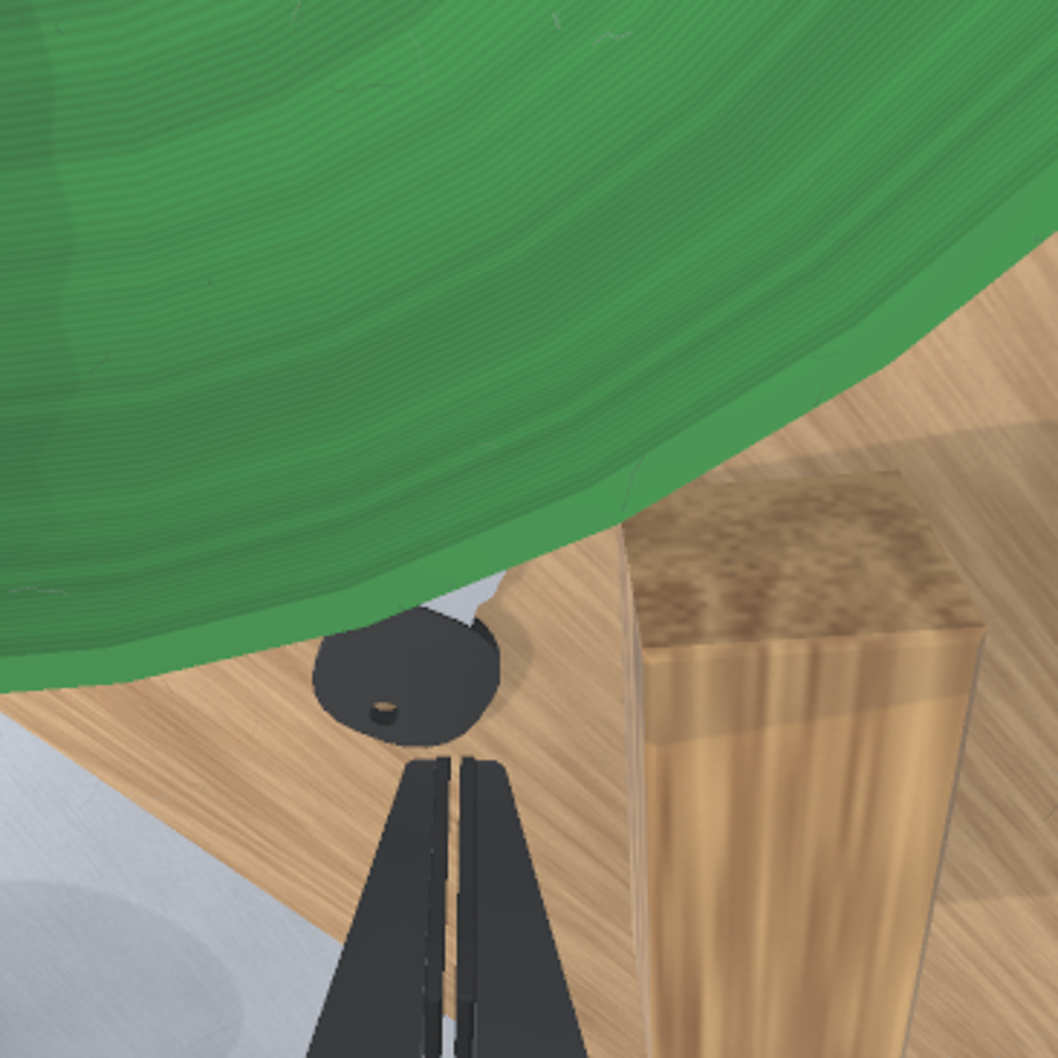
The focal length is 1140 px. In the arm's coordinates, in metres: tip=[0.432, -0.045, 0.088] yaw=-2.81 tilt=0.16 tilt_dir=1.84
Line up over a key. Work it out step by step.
Key: at (414, 672)
Where the gripper would land: (462, 581)
Error right in the image ~ -0.006 m
Error up in the image ~ -0.014 m
Image right, in the arm's axes = (cos(yaw), sin(yaw)) = (cos(-2.81), sin(-2.81)) = (-0.946, -0.326)
Image up, in the arm's axes = (-sin(yaw), cos(yaw)) = (0.326, -0.946)
Move = error right * image right + error up * image up = -0.006 * (-0.946, -0.326) + (-0.014) * (0.326, -0.946) = (0.001, 0.015) m
Target = tip + move = (0.432, -0.045) + (0.001, 0.015) = (0.433, -0.030) m
Length of the move = sqrt(0.001**2 + 0.015**2) = 0.015 m
Lined up before moving (within 0.02 m)? 0.015 < 0.02, so yes
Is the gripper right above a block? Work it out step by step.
Block: at (787, 779)
Where the gripper would land: (462, 581)
Error right in the image ~ 0.033 m
Error up in the image ~ -0.003 m
Image right, in the arm's axes = (cos(yaw), sin(yaw)) = (cos(-2.81), sin(-2.81)) = (-0.946, -0.326)
Image up, in the arm's axes = (-sin(yaw), cos(yaw)) = (0.326, -0.946)
Move = error right * image right + error up * image up = 0.033 * (-0.946, -0.326) + (-0.003) * (0.326, -0.946) = (-0.032, -0.008) m
Target = tip + move = (0.432, -0.045) + (-0.032, -0.008) = (0.400, -0.053) m
Length of the move = sqrt((-0.032)**2 + (-0.008)**2) = 0.033 m
Lined up (within 0.02 m)? 0.033 >= 0.02, so no
